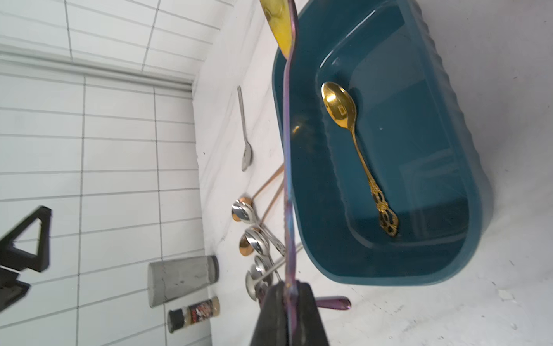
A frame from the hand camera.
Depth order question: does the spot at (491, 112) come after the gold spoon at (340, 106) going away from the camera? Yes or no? no
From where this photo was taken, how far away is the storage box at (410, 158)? 9.1 inches
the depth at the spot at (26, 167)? 23.9 inches
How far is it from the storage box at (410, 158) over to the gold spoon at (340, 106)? 3.4 inches
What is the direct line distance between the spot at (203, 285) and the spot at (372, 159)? 19.8 inches
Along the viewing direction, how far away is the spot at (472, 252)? 5.6 inches
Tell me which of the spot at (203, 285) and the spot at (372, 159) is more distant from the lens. the spot at (203, 285)
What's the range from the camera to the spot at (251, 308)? 19.6 inches
